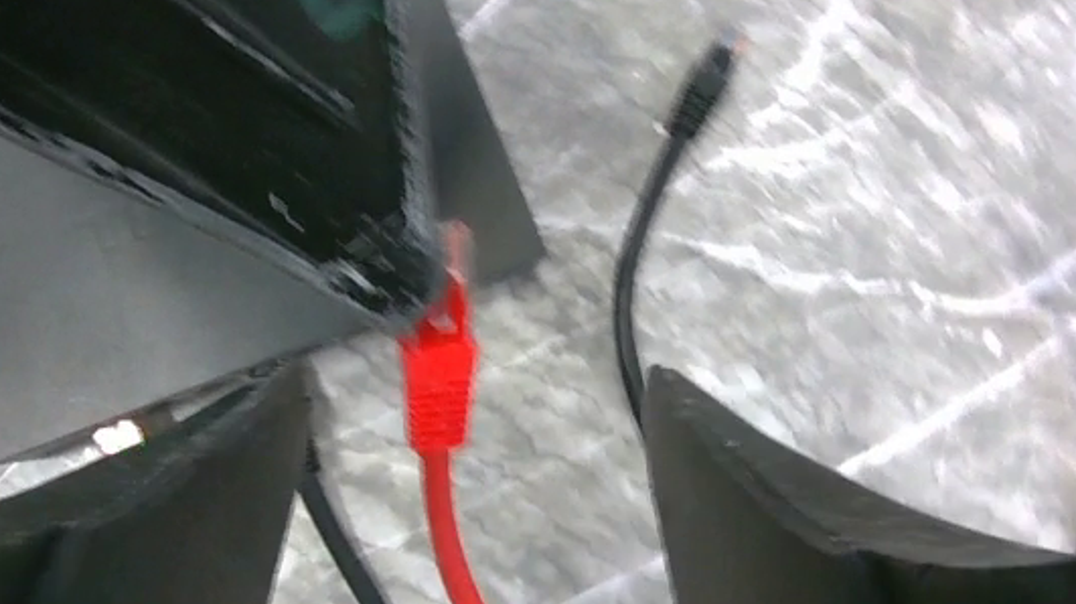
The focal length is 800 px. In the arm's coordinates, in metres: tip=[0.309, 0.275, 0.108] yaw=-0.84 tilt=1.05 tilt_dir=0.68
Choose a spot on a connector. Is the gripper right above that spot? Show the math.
Connector: pixel (440, 353)
Where the gripper would land: (471, 388)
Error right in the picture ≈ -0.006 m
Error up in the picture ≈ 0.005 m
Picture right, in the arm's axes = (cos(yaw), sin(yaw)) = (cos(-0.84), sin(-0.84)) = (0.667, -0.745)
Picture up, in the arm's axes = (-sin(yaw), cos(yaw)) = (0.745, 0.667)
Move = error right × picture right + error up × picture up = -0.006 × (0.667, -0.745) + 0.005 × (0.745, 0.667) = (0.000, 0.008) m
Target = tip + move = (0.309, 0.275) + (0.000, 0.008) = (0.309, 0.283) m
Length of the move = √(0.000² + 0.008²) = 0.008 m
Lined up (within 0.02 m)? 0.008 < 0.02, so yes
